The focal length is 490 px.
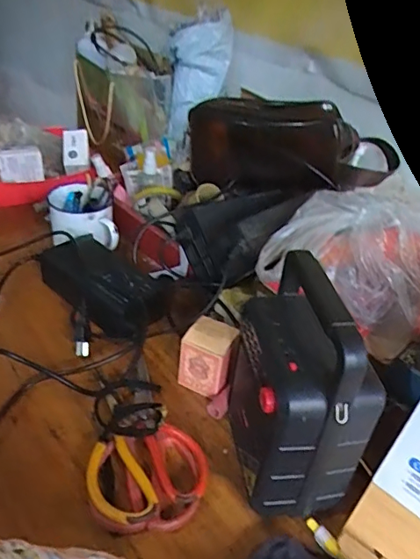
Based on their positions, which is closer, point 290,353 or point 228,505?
point 290,353

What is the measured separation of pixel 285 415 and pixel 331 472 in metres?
0.09

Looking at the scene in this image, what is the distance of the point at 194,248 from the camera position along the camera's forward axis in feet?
2.22

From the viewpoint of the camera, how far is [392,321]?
54.1 cm

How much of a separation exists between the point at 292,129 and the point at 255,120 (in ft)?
0.20

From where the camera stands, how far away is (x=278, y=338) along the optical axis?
408mm

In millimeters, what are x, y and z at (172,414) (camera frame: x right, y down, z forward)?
(-41, 149, 542)

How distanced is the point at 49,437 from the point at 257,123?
0.50 m

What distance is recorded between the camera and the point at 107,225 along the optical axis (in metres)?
0.72

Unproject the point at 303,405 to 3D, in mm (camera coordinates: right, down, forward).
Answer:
(69, 93, 360)

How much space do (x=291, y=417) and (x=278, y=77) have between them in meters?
0.65

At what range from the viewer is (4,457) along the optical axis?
48.0 cm

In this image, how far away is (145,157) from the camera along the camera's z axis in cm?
81.3

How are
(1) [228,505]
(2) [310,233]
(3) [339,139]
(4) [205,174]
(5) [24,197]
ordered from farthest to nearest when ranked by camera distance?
(5) [24,197]
(4) [205,174]
(3) [339,139]
(2) [310,233]
(1) [228,505]

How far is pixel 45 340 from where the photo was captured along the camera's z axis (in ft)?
2.05

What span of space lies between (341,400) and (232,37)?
28.00 inches

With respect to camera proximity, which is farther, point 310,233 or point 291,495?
point 310,233

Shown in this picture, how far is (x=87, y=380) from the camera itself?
21.85 inches

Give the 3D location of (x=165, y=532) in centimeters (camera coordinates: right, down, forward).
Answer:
(-3.9, 22.0, 42.5)

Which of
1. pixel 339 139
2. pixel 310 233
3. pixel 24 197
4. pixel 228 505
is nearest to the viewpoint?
pixel 228 505

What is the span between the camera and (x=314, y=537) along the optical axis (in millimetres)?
435

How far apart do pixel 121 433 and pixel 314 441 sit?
20.1cm
